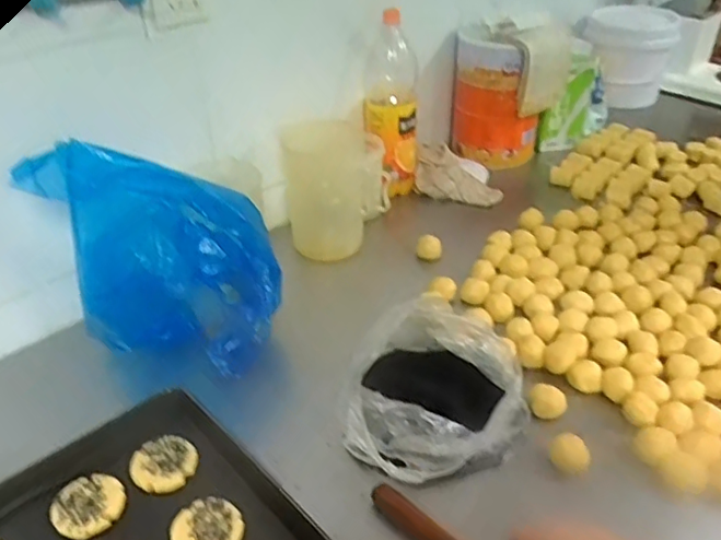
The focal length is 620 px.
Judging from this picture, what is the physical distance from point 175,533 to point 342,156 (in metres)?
0.55

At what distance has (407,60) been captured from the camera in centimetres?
105.9

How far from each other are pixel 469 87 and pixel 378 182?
313mm

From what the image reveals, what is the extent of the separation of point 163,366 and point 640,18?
127.4cm

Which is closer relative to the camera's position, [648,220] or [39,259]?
[39,259]

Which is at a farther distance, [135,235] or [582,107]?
[582,107]

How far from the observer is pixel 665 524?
0.66 metres

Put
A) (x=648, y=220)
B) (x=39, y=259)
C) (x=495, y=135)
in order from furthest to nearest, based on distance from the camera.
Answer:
(x=495, y=135) > (x=648, y=220) > (x=39, y=259)

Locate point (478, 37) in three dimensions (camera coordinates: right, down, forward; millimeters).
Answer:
(226, -445, 1189)

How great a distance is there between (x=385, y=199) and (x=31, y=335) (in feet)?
1.92

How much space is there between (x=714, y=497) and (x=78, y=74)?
0.90 metres

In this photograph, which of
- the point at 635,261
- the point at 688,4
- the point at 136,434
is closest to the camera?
the point at 136,434

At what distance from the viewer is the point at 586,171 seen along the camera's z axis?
120.6cm

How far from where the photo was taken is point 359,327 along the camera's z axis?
3.398 feet

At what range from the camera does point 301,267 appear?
1.04 m

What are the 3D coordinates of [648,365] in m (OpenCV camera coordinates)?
(0.367, 0.122, 0.789)

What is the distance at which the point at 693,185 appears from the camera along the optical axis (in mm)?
1255

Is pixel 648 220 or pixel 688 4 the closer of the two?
pixel 648 220

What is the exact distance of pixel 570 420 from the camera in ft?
2.35

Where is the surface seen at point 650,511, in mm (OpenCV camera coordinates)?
(313, 260, 666)

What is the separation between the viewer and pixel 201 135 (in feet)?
3.03

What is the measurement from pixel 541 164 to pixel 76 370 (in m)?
0.90

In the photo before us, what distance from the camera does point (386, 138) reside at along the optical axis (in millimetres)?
1130
